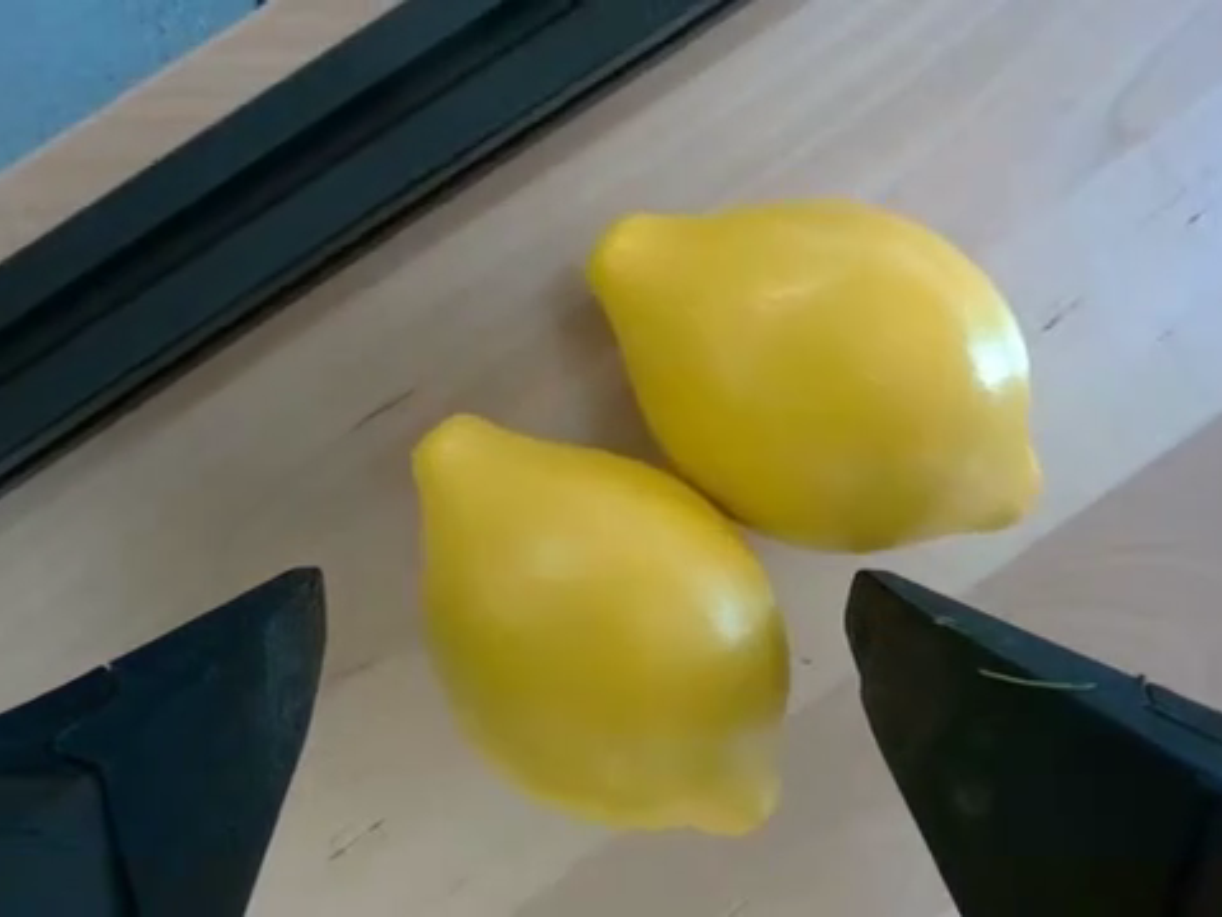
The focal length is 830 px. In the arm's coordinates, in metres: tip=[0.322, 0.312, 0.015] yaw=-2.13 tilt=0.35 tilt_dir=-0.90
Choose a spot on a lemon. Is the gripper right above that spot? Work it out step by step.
Lemon: pixel (604, 625)
Spot straight below the gripper: (567, 611)
Error right in the picture ≈ 0.001 m
Error up in the picture ≈ 0.002 m
Picture right, in the arm's axes = (cos(yaw), sin(yaw)) = (cos(-2.13), sin(-2.13)) = (-0.531, -0.848)
Picture up, in the arm's axes = (-sin(yaw), cos(yaw)) = (0.848, -0.531)
Move = error right × picture right + error up × picture up = 0.001 × (-0.531, -0.848) + 0.002 × (0.848, -0.531) = (0.001, -0.002) m
Target = tip + move = (0.322, 0.312) + (0.001, -0.002) = (0.323, 0.310) m
Length of the move = √(0.001² + (-0.002)²) = 0.002 m
Lined up (within 0.02 m)? 0.002 < 0.02, so yes
